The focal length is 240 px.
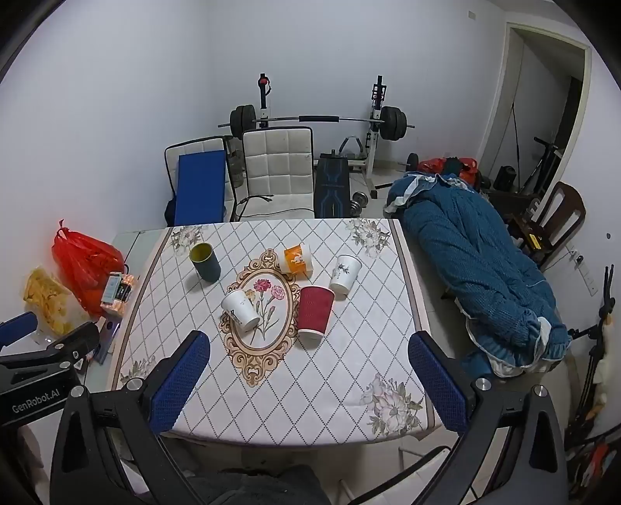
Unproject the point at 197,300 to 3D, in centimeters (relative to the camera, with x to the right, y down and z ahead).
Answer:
(-32.7, 10.8, 64.7)

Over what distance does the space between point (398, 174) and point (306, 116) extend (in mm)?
1275

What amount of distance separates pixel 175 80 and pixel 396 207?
1895mm

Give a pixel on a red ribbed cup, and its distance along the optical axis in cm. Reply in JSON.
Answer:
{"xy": [314, 310], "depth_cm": 55.3}

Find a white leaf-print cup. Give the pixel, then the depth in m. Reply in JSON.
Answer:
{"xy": [345, 274], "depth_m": 0.629}

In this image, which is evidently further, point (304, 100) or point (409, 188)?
point (304, 100)

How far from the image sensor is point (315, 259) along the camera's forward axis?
2.430 ft

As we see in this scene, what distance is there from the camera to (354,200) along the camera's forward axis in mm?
2014

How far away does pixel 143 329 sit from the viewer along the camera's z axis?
0.578m

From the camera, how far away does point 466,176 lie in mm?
1983

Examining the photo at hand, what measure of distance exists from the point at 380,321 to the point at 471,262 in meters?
0.932

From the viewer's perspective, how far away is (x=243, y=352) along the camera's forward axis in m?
0.556

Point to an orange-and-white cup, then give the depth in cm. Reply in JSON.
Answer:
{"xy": [297, 258], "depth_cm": 65.6}

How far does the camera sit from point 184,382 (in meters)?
0.085

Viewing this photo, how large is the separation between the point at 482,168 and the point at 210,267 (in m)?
3.349

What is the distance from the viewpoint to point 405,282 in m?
0.681

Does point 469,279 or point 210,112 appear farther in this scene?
point 210,112

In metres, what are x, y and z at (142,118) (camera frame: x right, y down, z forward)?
(-0.886, -0.775, 0.866)

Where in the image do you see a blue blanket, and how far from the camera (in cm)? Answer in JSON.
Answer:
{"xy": [481, 267], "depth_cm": 109.8}

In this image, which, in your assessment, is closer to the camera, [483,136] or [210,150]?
[210,150]

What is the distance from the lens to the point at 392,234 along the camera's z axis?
2.646ft
